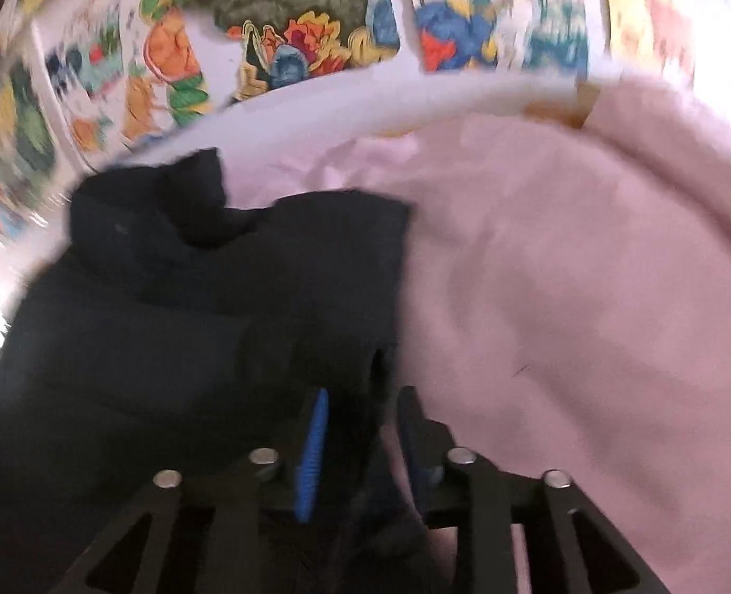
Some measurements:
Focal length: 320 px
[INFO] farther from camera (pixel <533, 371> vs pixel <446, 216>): pixel <446, 216>
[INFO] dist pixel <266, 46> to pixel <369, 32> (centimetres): 13.0
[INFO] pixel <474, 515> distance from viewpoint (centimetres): 5.6
